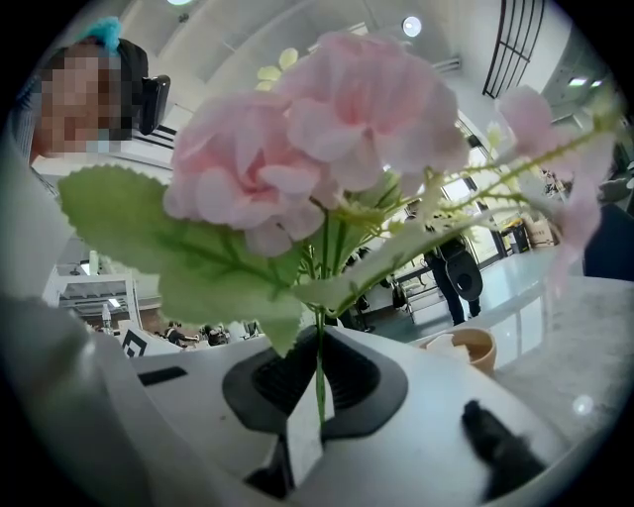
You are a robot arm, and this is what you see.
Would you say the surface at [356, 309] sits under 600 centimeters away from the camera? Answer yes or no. Yes
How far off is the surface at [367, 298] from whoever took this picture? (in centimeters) 273.2 centimeters
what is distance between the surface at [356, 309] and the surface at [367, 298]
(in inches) 15.9 inches
